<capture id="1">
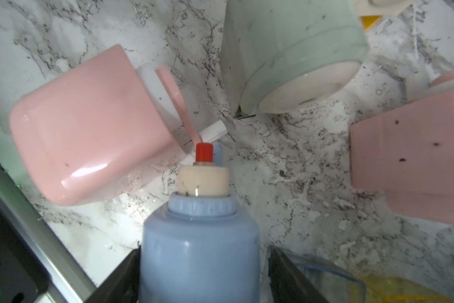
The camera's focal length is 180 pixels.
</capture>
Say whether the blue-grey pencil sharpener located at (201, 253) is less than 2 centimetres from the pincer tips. no
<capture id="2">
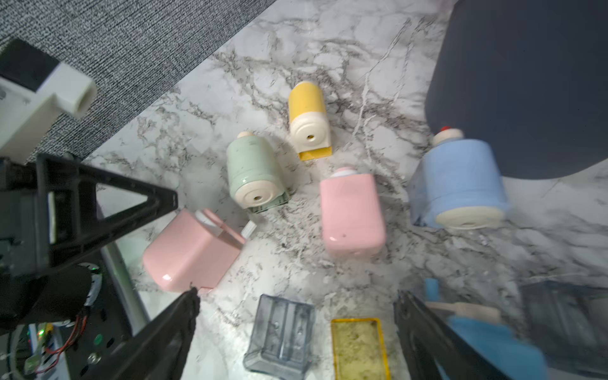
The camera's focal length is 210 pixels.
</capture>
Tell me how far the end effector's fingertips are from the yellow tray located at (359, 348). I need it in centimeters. The fingertips are 16.1 centimetres from the yellow tray located at (359, 348).
